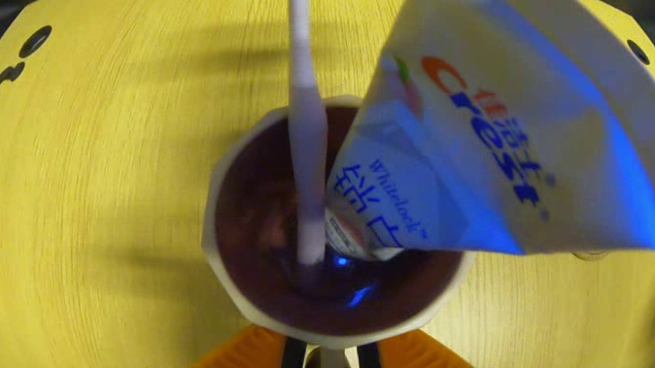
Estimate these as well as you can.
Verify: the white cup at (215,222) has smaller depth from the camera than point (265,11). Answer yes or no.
Yes
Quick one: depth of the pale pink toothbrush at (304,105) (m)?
Approximately 0.086 m
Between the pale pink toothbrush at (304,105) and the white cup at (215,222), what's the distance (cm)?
Approximately 4.5 cm
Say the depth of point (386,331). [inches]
Approximately 3.1 in
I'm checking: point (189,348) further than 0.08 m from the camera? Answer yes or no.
Yes
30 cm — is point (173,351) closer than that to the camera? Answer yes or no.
Yes
